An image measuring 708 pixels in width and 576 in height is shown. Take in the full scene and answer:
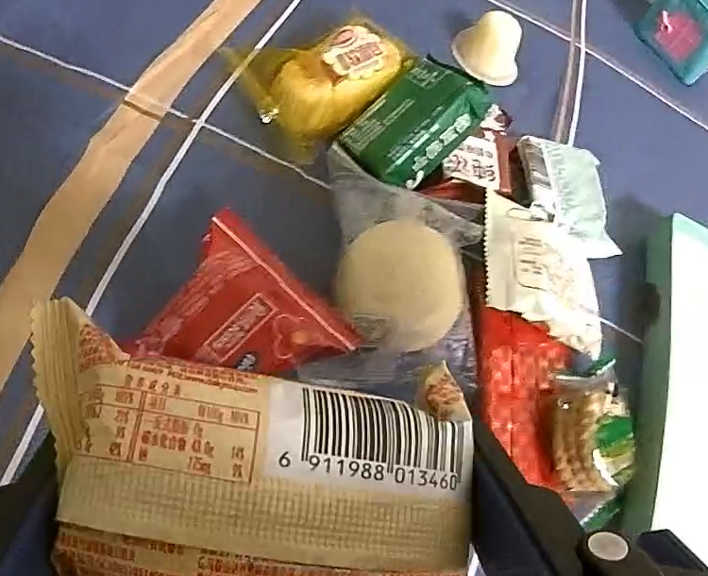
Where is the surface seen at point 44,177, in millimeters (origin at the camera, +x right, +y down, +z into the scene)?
(-152, -55, 255)

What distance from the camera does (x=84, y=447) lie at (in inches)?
3.28

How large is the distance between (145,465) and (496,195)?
0.760ft

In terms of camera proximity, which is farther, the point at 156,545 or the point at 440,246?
the point at 440,246

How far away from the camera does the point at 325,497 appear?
0.090 m

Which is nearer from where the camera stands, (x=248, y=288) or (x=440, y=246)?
(x=248, y=288)

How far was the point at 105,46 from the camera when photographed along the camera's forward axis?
0.971 feet

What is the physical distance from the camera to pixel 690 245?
0.328 meters

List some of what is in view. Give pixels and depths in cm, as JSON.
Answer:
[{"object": "beige wafer packet", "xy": [260, 470], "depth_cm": 8.8}]

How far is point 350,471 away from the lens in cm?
9.3

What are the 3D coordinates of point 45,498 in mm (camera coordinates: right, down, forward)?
(-48, 34, 78)

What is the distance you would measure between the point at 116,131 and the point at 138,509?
0.243 meters

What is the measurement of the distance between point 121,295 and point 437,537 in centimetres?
19.4

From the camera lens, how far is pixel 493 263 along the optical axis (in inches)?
9.95

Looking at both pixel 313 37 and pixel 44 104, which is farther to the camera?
pixel 313 37

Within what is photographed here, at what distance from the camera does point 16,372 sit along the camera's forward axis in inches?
8.52

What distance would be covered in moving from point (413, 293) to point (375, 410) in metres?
0.143

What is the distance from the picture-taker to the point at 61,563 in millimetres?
79
